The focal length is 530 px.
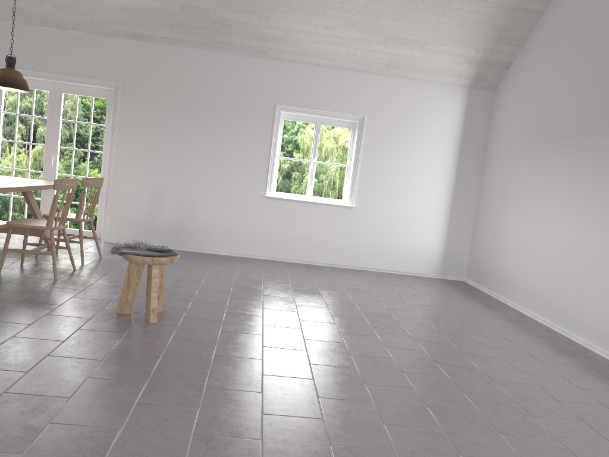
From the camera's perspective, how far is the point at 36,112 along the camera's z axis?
22.8 feet

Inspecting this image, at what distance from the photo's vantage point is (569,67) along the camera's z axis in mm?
5418

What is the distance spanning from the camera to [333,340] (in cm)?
391

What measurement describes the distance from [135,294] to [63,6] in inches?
170

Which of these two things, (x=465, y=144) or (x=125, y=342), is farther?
(x=465, y=144)

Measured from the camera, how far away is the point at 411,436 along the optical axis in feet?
8.33

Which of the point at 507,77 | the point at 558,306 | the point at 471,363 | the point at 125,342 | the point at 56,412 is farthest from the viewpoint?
the point at 507,77

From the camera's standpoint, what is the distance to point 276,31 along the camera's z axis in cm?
650

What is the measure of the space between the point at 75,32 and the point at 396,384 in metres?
6.00

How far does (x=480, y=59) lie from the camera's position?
6706 millimetres

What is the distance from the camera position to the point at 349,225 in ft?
23.7

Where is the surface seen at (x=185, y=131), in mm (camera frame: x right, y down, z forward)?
(-1558, -1269, 6925)

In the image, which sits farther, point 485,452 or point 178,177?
point 178,177

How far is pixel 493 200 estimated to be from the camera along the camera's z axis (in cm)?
682

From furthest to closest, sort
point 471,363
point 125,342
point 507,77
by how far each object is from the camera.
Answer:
point 507,77, point 471,363, point 125,342

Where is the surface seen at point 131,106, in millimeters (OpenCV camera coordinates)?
(-2241, -1578, 6842)

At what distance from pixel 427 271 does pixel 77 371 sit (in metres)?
5.44

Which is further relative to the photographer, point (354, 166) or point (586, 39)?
point (354, 166)

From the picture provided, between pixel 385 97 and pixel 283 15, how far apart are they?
5.71ft

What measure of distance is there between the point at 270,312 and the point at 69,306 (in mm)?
1577

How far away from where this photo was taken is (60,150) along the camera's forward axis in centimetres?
703

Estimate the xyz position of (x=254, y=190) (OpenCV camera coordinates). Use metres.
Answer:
(-0.67, -0.51, 7.07)

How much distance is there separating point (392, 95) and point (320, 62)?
106 cm
